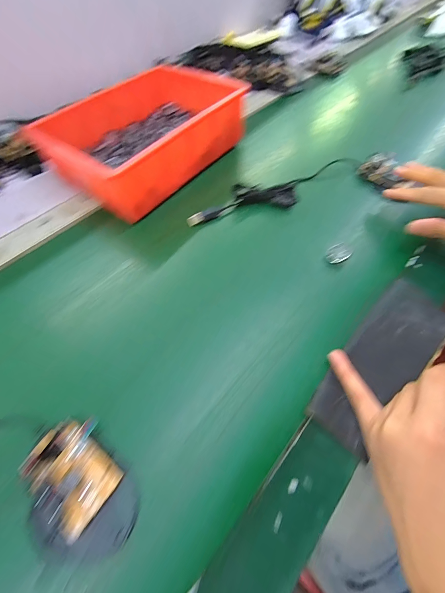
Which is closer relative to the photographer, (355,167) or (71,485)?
(71,485)

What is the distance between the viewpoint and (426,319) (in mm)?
277

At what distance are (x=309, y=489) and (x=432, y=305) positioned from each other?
0.223 meters

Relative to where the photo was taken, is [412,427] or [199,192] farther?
[199,192]

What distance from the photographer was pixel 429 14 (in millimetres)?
750

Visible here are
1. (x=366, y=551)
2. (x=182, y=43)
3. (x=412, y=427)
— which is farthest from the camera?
(x=182, y=43)

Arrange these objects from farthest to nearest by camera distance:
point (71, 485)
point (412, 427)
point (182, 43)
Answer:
point (182, 43) > point (71, 485) > point (412, 427)

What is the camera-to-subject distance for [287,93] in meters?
0.587

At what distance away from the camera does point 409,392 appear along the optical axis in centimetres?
21.1

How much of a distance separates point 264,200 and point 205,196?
11.2cm

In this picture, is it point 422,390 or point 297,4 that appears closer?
point 422,390

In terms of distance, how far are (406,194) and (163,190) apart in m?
0.332

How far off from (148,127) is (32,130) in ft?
0.623

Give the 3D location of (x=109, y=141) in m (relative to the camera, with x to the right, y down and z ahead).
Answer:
(-0.195, -0.268, 0.451)

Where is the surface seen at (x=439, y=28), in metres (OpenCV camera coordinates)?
(0.610, -0.756, 0.735)

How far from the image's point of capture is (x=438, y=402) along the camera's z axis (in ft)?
0.616

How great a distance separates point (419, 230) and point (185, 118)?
42.4 centimetres

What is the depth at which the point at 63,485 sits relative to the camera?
21.2cm

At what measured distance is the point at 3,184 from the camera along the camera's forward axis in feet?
1.416

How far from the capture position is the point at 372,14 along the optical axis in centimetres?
75.8

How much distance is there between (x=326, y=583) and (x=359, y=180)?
0.590 m

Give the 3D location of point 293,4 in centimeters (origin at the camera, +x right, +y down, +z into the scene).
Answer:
(22.0, -89.6, 80.3)

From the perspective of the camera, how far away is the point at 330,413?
0.243 meters
